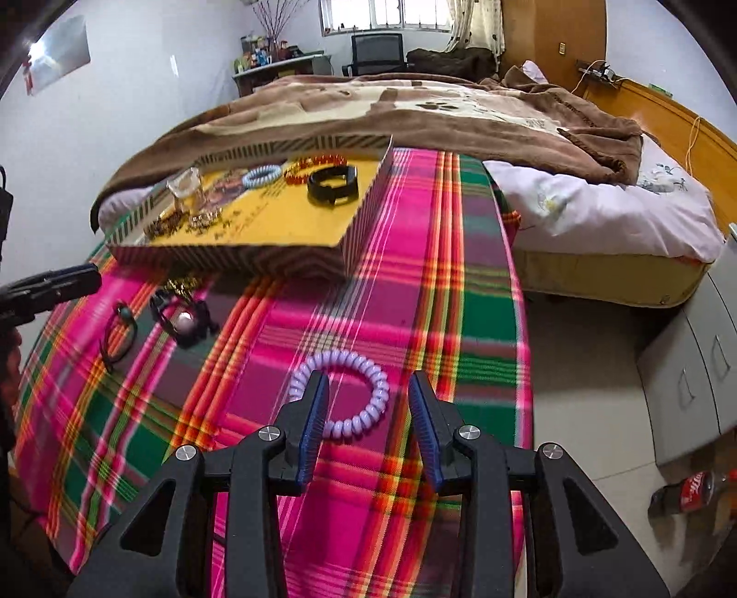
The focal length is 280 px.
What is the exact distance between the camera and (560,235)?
15.88 inches

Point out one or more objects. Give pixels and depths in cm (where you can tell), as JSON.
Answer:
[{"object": "yellow floor", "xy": [295, 226], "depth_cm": 24.7}, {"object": "purple coil tie", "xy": [341, 391]}, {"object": "plaid-covered table", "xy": [438, 285], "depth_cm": 19.3}, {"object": "soda bottle", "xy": [691, 492]}]

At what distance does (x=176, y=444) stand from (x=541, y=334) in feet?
2.855

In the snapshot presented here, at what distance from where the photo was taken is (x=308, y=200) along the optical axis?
273 mm

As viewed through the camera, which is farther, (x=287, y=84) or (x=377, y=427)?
(x=287, y=84)

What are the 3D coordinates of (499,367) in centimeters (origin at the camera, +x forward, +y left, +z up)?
(15.1, -7.8, -3.4)

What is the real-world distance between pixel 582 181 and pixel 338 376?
1.951 feet

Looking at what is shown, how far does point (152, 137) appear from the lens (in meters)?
1.082

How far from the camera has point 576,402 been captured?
58.5cm

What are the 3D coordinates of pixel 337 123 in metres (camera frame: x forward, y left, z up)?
(0.586, 0.069, 0.455)

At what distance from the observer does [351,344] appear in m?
0.170

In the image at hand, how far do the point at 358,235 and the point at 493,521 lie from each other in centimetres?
19.4

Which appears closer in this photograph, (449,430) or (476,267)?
(449,430)

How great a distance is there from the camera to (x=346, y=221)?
0.244 meters

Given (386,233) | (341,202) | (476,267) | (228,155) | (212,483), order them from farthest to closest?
(228,155), (341,202), (386,233), (476,267), (212,483)

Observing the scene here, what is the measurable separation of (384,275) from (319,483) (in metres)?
0.142

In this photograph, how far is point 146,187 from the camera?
0.491 meters

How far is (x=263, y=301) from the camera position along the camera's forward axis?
0.197 m
